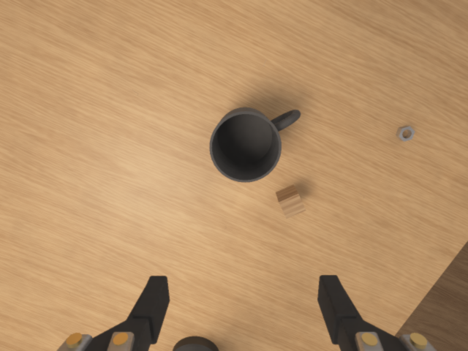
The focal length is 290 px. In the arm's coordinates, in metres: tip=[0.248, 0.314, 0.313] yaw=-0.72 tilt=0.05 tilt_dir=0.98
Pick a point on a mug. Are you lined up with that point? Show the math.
Mug: at (248, 143)
Going straight down, the gripper lands at: (242, 149)
Error right in the picture ~ 0.008 m
Error up in the picture ~ 0.009 m
Picture right, in the arm's axes = (cos(yaw), sin(yaw)) = (cos(-0.72), sin(-0.72)) = (0.752, -0.659)
Picture up, in the arm's axes = (-sin(yaw), cos(yaw)) = (0.659, 0.752)
Move = error right * picture right + error up * picture up = 0.008 * (0.752, -0.659) + 0.009 * (0.659, 0.752) = (0.012, 0.001) m
Target = tip + move = (0.248, 0.314) + (0.012, 0.001) = (0.260, 0.315) m
Length of the move = sqrt(0.012**2 + 0.001**2) = 0.012 m
Lined up (within 0.02 m)? 0.012 < 0.02, so yes
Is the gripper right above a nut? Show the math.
Nut: at (409, 134)
Going straight down, the gripper lands at: (242, 149)
Error right in the picture ~ 0.236 m
Error up in the picture ~ 0.017 m
Picture right, in the arm's axes = (cos(yaw), sin(yaw)) = (cos(-0.72), sin(-0.72)) = (0.752, -0.659)
Picture up, in the arm's axes = (-sin(yaw), cos(yaw)) = (0.659, 0.752)
Move = error right * picture right + error up * picture up = 0.236 * (0.752, -0.659) + 0.017 * (0.659, 0.752) = (0.189, -0.143) m
Target = tip + move = (0.248, 0.314) + (0.189, -0.143) = (0.437, 0.171) m
Length of the move = sqrt(0.189**2 + (-0.143)**2) = 0.237 m
Lined up (within 0.02 m)? 0.237 >= 0.02, so no
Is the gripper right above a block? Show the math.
Block: at (290, 201)
Going straight down, the gripper lands at: (242, 149)
Error right in the picture ~ 0.066 m
Error up in the picture ~ -0.068 m
Picture right, in the arm's axes = (cos(yaw), sin(yaw)) = (cos(-0.72), sin(-0.72)) = (0.752, -0.659)
Picture up, in the arm's axes = (-sin(yaw), cos(yaw)) = (0.659, 0.752)
Move = error right * picture right + error up * picture up = 0.066 * (0.752, -0.659) + (-0.068) * (0.659, 0.752) = (0.005, -0.095) m
Target = tip + move = (0.248, 0.314) + (0.005, -0.095) = (0.253, 0.219) m
Length of the move = sqrt(0.005**2 + (-0.095)**2) = 0.095 m
Lined up (within 0.02 m)? 0.095 >= 0.02, so no
